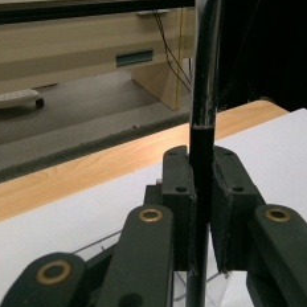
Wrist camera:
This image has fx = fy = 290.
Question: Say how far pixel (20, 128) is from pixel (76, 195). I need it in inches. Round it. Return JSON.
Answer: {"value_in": 56}

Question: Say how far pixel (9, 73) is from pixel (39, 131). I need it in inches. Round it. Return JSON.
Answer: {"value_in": 17}

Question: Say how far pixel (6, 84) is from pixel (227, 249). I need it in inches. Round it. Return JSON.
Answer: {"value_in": 55}

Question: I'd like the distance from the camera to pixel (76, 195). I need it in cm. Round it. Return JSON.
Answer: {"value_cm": 38}

